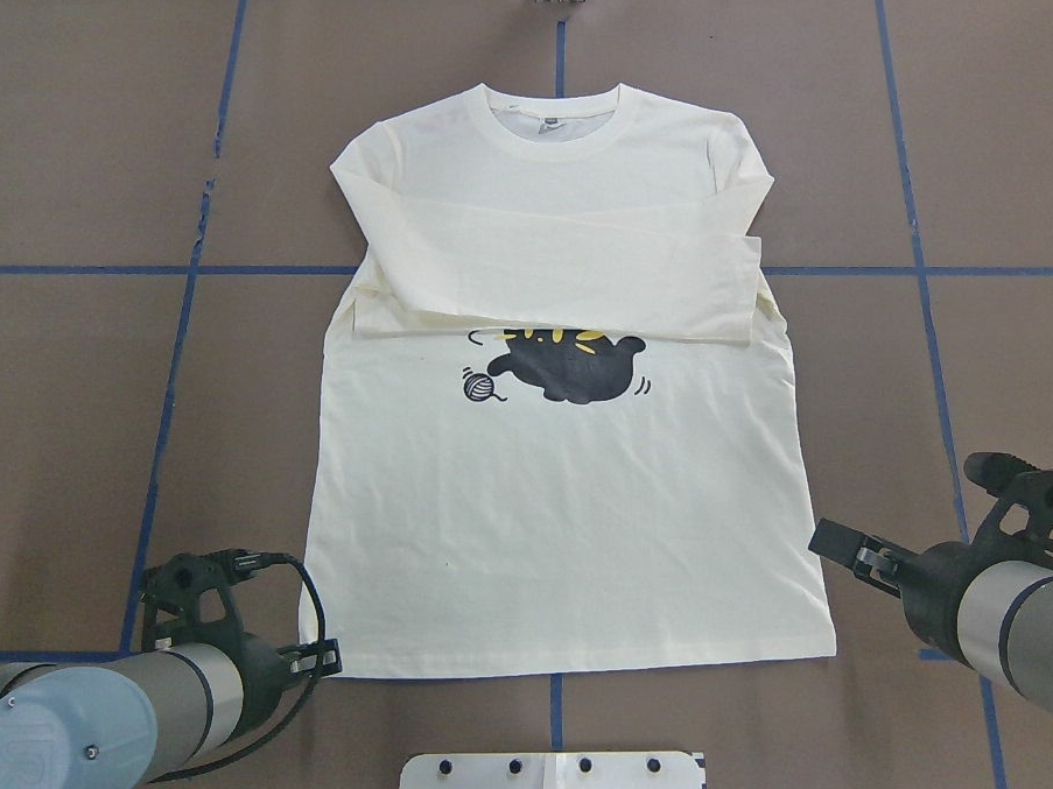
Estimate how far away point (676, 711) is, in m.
0.740
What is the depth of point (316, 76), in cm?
98.7
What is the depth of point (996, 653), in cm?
46.1
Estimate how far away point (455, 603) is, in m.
0.768
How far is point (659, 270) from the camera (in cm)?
89.4
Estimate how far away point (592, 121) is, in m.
0.965
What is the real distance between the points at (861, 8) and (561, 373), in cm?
61.9
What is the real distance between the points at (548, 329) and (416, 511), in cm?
23.2
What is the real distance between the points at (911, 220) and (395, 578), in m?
0.681
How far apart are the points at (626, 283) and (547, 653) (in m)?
0.389
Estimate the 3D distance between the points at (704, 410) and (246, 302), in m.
0.506
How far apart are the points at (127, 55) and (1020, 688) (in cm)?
111.8
